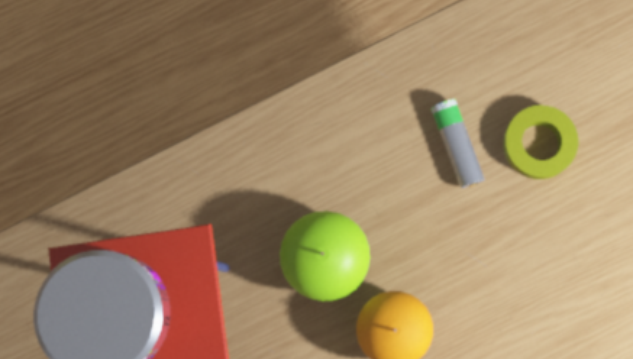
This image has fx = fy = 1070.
Of the two, point column 426, row 309 and the can at column 102, row 314, the farther is point column 426, row 309.
The battery at column 458, row 144 appears at a camera distance of 0.853 m.
distance from the can at column 102, row 314 to the battery at column 458, row 144 is roughly 0.315 m
In camera coordinates, point column 435, row 324 has a depth of 0.858 m.
The depth of point column 506, row 144 exceeds that of point column 76, row 314 by 0.144 m.
The vector from point column 204, row 290 to point column 426, row 309 has a length of 0.185 m.
The camera's distance to point column 204, row 290 comes out to 0.741 m.
From the viewpoint of this photo, point column 417, row 349 is 0.811 m away.
